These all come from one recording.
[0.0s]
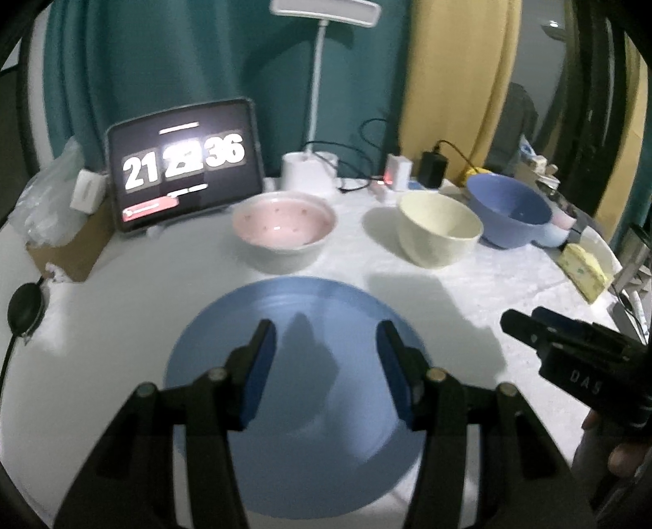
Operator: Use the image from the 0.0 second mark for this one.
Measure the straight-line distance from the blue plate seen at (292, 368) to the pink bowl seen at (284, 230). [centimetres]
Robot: around 18.8 centimeters
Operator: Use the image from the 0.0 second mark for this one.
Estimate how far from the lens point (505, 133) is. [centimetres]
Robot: around 71.9 centimeters
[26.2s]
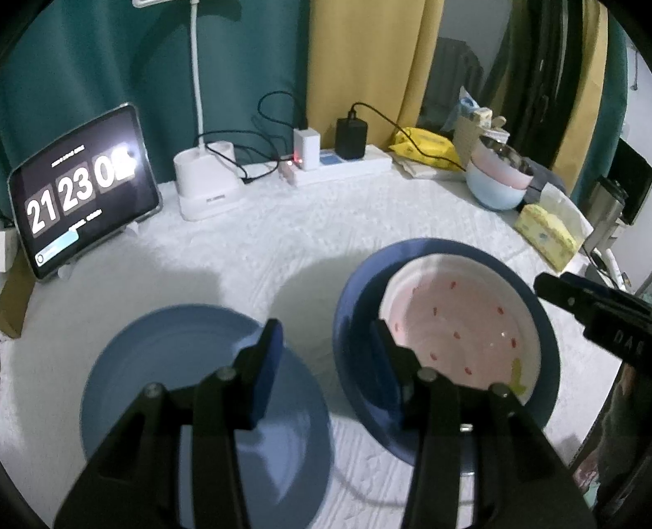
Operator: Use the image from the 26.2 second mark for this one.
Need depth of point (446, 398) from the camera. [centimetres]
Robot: around 6.3 centimeters
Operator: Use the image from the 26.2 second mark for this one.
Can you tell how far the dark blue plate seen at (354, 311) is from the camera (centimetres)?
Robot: around 14.3 centimeters
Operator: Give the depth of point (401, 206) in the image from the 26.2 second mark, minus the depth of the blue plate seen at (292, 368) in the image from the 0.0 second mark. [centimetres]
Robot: 16.4 centimeters
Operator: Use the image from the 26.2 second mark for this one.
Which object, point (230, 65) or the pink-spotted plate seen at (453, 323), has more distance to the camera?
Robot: point (230, 65)
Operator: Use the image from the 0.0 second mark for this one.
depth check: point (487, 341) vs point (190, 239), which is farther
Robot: point (190, 239)
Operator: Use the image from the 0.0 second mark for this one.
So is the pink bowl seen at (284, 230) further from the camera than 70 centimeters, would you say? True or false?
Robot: false
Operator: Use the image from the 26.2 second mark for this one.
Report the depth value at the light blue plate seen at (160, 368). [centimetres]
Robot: around 15.9 centimeters
